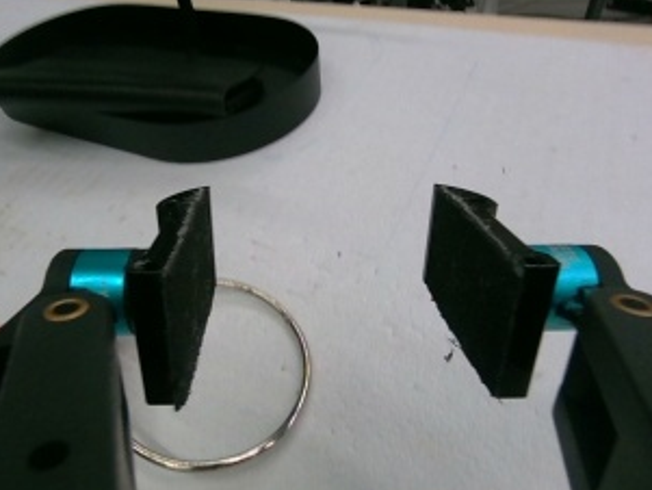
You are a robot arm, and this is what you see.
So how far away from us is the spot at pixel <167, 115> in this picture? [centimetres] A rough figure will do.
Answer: 28 centimetres
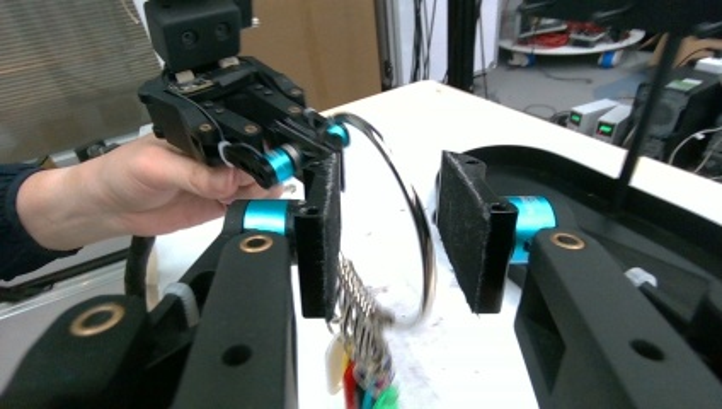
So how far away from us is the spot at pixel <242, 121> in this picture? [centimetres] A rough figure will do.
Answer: 19 centimetres
